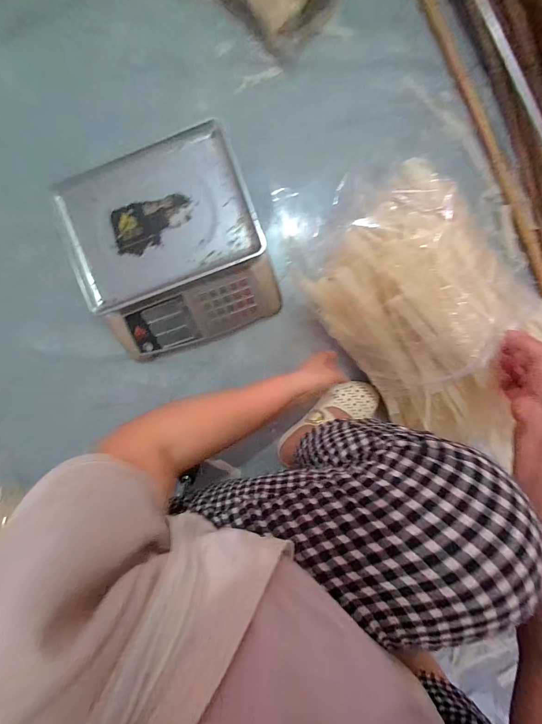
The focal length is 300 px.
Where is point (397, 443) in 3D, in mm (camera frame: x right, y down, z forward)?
(112, 72, 264)

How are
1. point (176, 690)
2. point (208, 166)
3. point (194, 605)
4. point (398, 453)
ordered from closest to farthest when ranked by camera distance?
point (176, 690)
point (194, 605)
point (398, 453)
point (208, 166)

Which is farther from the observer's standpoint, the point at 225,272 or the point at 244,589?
the point at 225,272

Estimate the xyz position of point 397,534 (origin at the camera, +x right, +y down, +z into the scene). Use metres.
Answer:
(0.089, 0.122, 0.211)

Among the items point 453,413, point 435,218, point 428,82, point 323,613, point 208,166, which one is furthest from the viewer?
point 428,82

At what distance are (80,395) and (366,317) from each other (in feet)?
2.273

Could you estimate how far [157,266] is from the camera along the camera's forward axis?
54.7 centimetres

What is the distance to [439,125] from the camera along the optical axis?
59.3 centimetres

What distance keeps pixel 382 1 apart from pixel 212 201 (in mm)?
524

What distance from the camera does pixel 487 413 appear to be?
16.90 inches

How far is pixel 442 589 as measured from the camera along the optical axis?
0.632 ft

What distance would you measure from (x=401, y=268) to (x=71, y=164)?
66.9 centimetres

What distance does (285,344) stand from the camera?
664mm

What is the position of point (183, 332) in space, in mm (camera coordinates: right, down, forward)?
(-183, -62, 626)

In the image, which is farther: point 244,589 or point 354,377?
point 354,377

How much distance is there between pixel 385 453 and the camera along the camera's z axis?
0.854 feet

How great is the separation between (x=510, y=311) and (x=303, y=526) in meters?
0.392

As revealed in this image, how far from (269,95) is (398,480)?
742 mm

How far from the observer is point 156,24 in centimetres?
59.6

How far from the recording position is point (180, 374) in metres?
0.674

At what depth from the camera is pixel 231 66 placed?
1.972 ft

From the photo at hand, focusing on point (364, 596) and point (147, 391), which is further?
point (147, 391)

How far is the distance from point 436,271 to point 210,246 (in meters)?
0.368
